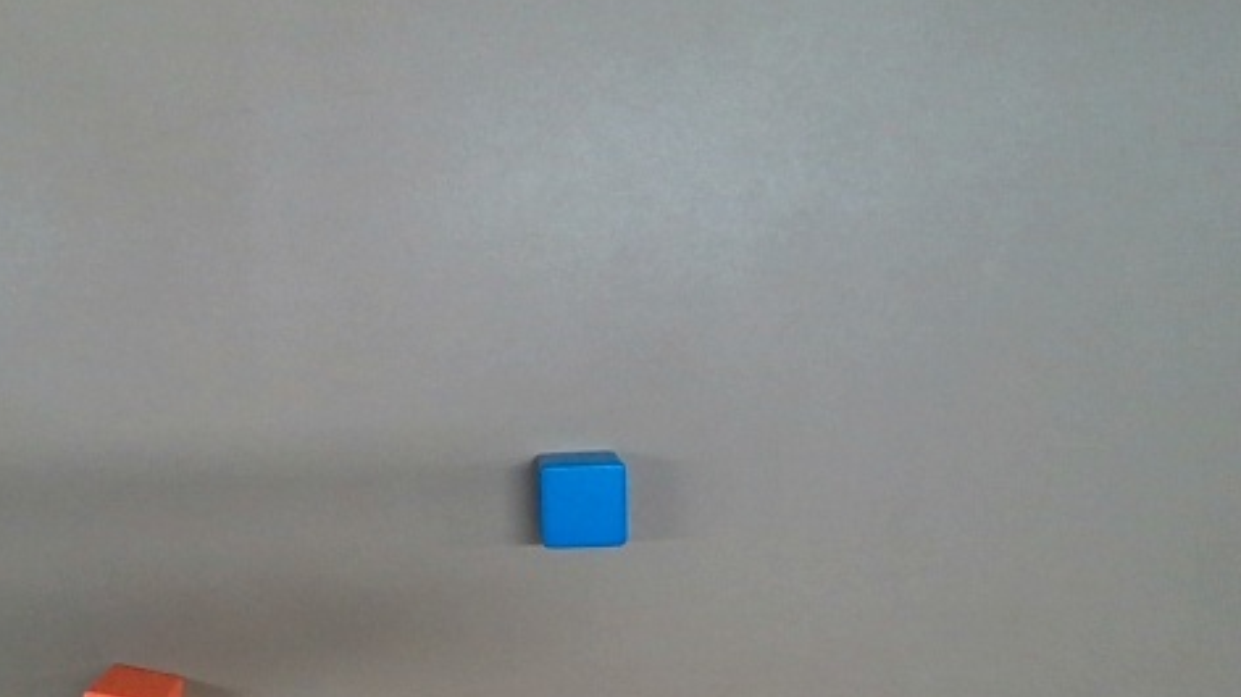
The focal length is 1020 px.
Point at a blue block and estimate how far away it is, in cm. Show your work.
Pixel: (579, 498)
Edge pixels: (532, 499), (629, 499)
Size in the image = 629 − 532 = 97 px
True size ≈ 5.6 cm
Distance from the camera = focal length × true size / size in the image = 1020 × 5.6 / 97 = 58.9 cm
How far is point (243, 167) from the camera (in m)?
0.607
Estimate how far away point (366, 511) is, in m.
0.647
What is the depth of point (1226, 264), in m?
0.602
